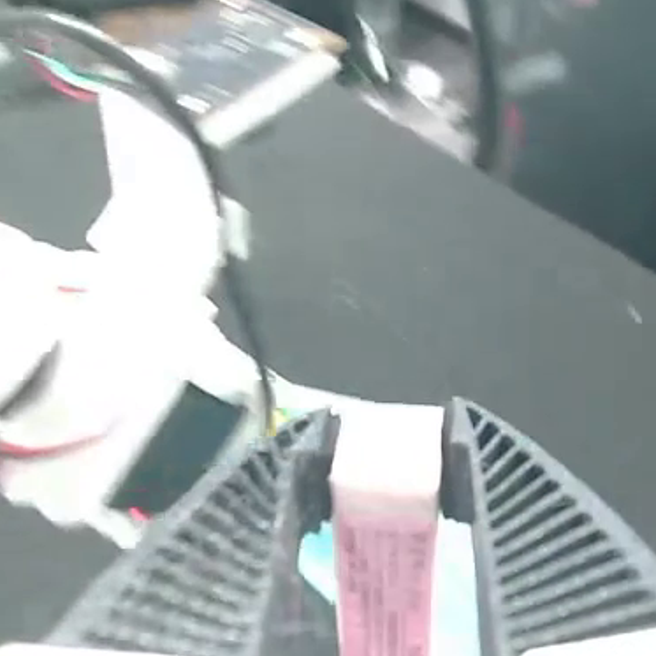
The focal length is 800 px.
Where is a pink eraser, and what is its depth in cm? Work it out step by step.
Pixel: (387, 586)
Edges: (334, 550), (434, 556)
Apparent span = sqrt((434 - 334)**2 + (556 - 550)**2) = 100 px
Physical span ~ 1.6 cm
Distance = focal length * physical span / apparent span = 800 * 1.6 / 100 = 12.8 cm
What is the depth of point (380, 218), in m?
0.540
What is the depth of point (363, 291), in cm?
48.2
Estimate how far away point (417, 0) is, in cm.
229.6
